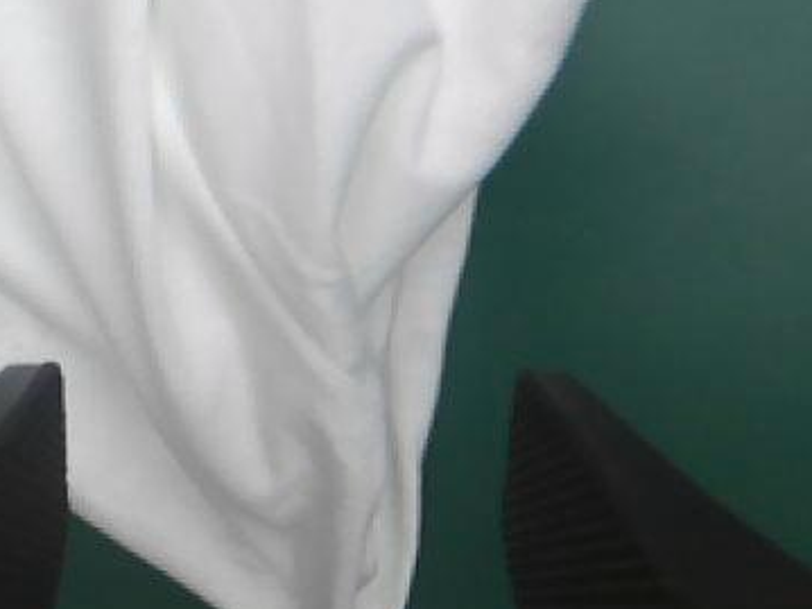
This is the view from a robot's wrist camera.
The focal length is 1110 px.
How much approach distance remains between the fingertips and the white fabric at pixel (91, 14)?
around 10.9 centimetres
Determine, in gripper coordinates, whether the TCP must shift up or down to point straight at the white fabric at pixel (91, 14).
up
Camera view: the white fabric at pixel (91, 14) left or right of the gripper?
left
